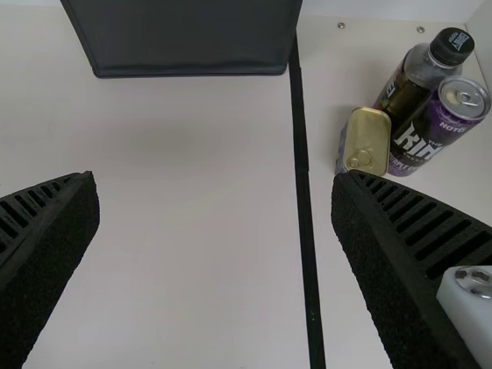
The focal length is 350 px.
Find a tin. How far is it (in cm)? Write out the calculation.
Position in the image: (366, 143)
Endpoints: (340, 139), (390, 143)
Size in the image = sqrt((390 - 340)^2 + (143 - 139)^2) = 50 px
Actual size ≈ 6.3 cm
Distance from the camera = focal length * actual size / size in the image = 350 * 6.3 / 50 = 44.1 cm
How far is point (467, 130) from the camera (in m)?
0.36
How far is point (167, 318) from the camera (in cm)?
38.8
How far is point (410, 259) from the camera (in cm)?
7.4
